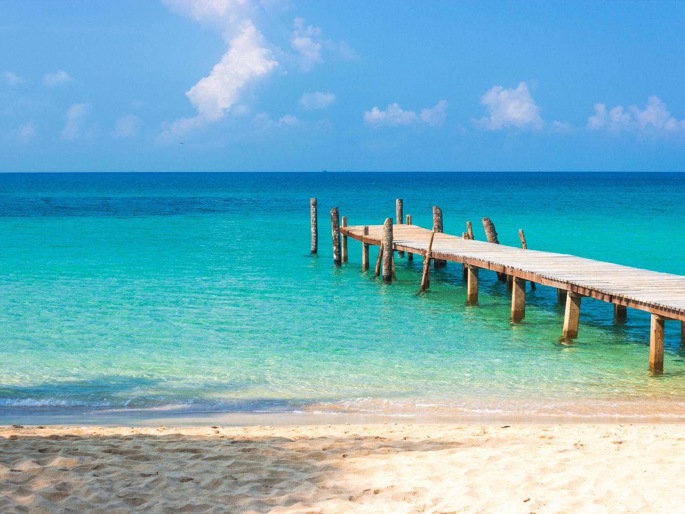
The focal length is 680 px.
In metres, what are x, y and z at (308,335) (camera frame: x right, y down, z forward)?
(-0.66, 1.52, 13.24)

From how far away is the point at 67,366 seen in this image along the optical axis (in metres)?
10.9

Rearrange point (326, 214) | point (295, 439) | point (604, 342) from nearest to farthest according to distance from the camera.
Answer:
1. point (295, 439)
2. point (604, 342)
3. point (326, 214)

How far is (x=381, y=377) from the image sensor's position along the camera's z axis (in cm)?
1044

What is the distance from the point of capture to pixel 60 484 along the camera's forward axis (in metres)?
5.60

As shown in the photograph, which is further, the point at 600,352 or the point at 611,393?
the point at 600,352

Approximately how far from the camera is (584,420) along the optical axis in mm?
8476

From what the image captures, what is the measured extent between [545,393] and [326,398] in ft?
10.2

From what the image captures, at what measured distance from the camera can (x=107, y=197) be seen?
75.1 meters

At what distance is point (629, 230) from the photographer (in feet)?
120

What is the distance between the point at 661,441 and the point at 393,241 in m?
13.1

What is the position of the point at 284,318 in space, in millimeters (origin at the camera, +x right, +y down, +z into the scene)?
(-1245, 1329, 14743)

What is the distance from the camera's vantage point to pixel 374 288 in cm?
1873

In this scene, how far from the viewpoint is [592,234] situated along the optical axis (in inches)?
1381

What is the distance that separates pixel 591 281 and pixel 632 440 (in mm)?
5736

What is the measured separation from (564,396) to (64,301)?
12.0m

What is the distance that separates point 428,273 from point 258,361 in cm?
713

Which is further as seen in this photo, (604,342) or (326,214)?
(326,214)

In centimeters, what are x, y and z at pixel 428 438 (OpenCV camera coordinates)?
(93, 194, 735)

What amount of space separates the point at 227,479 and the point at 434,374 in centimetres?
536

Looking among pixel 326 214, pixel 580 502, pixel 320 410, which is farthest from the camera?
pixel 326 214

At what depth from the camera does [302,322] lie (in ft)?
47.1
